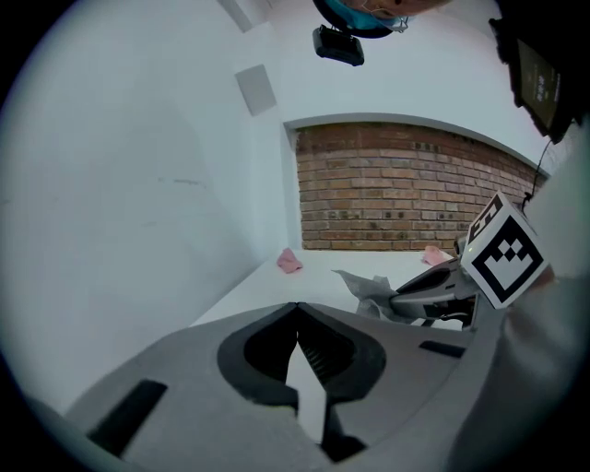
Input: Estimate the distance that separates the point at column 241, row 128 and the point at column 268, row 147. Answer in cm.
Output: About 15.7 cm
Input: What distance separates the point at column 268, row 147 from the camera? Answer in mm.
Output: About 597 mm
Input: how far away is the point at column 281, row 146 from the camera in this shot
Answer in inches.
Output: About 23.6 in
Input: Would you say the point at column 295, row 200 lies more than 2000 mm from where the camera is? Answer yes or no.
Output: No
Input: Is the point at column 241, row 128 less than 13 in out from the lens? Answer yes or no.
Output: No
